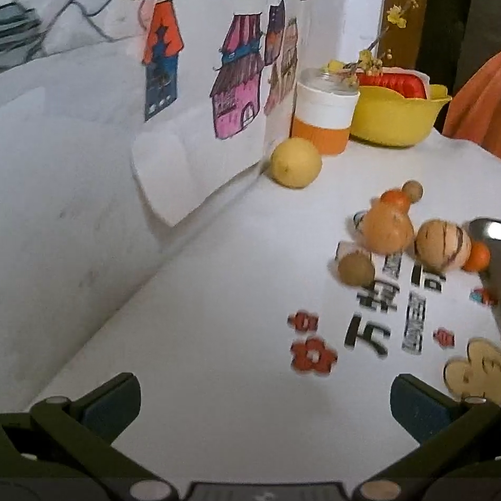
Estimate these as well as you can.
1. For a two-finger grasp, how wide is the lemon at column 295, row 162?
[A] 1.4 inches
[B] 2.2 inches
[B]
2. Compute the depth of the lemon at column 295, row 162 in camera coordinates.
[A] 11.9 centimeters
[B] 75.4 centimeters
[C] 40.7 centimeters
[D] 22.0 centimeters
[C]
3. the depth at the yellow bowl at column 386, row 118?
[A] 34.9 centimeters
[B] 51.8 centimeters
[B]
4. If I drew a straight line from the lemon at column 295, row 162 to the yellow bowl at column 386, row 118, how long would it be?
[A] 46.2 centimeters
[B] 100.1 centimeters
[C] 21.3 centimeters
[C]
